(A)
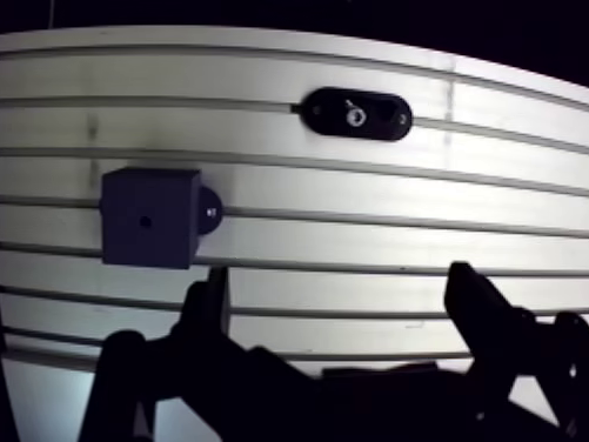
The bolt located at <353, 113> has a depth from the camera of 40.0 centimetres.
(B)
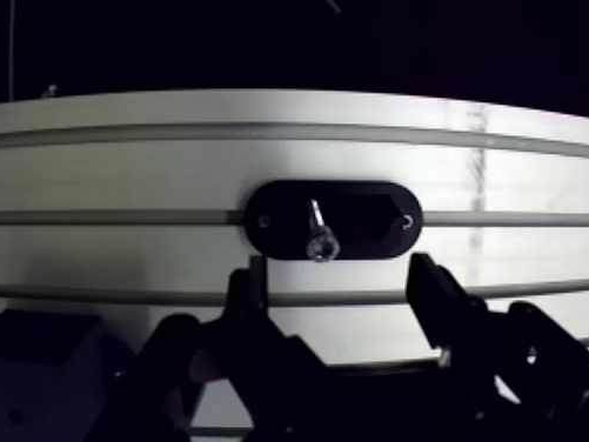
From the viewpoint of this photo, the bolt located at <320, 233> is 21.1 centimetres away.
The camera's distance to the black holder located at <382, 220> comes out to 25.4 centimetres.
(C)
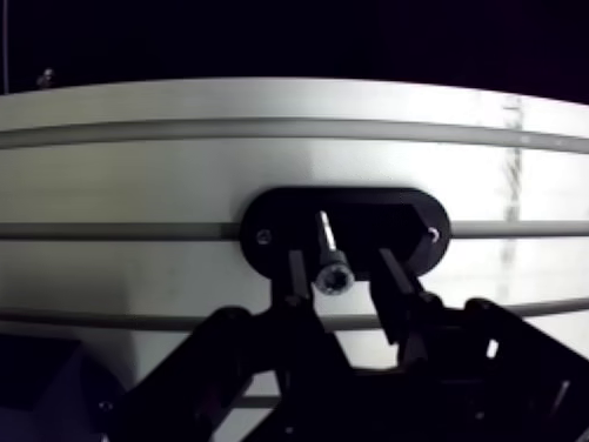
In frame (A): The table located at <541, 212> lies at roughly 45.7 centimetres from the camera.
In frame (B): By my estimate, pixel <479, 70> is 25.9 centimetres from the camera.
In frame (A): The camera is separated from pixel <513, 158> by 44.1 centimetres.
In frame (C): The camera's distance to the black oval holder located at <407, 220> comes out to 21.5 centimetres.
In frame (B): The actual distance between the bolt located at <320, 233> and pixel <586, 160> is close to 21.5 centimetres.
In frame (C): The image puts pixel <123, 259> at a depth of 21.7 centimetres.
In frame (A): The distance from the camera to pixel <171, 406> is 44.9 centimetres.
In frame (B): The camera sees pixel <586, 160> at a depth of 27.5 centimetres.
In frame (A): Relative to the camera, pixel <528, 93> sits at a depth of 43.3 centimetres.
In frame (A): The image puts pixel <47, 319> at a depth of 42.5 centimetres.
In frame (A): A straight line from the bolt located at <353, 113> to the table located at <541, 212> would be 25.0 centimetres long.
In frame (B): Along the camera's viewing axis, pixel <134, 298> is 26.8 centimetres out.
